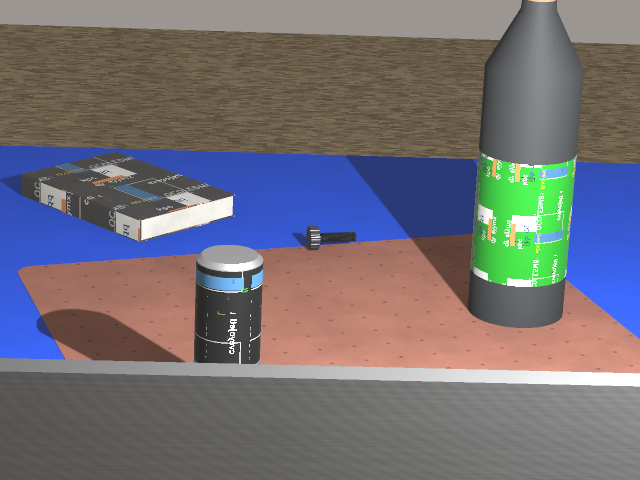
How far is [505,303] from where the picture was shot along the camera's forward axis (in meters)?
1.869

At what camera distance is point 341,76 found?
599.1cm

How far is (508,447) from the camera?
1243mm

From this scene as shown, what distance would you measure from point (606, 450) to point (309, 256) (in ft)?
2.669

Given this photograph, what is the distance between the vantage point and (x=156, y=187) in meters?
2.141

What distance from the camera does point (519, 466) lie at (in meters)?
1.247

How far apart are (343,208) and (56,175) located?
303 millimetres

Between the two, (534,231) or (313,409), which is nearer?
(313,409)

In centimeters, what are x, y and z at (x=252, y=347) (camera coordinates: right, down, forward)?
(-5.4, 8.5, 164.1)

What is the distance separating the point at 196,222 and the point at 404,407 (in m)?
0.897

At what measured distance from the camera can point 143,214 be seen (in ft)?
6.751

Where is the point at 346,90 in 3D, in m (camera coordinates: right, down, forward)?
(0.075, -0.423, 5.847)

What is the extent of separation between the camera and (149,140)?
5.304m

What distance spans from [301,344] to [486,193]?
0.709 ft

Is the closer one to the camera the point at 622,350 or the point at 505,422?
the point at 505,422

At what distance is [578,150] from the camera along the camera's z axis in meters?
5.383

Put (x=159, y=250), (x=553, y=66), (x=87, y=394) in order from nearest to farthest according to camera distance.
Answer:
(x=87, y=394) → (x=553, y=66) → (x=159, y=250)
